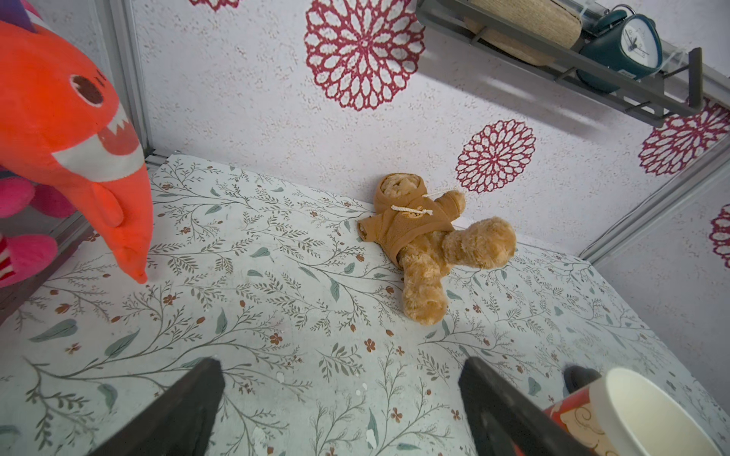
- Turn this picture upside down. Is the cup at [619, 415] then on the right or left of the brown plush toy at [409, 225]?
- Left.
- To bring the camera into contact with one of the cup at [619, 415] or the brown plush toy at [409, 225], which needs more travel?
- The brown plush toy.
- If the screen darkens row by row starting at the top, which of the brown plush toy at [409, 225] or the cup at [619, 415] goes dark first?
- The brown plush toy.
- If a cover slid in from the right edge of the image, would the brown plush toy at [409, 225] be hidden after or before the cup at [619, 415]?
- After.
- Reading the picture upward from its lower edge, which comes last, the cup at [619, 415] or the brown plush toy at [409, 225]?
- The brown plush toy.
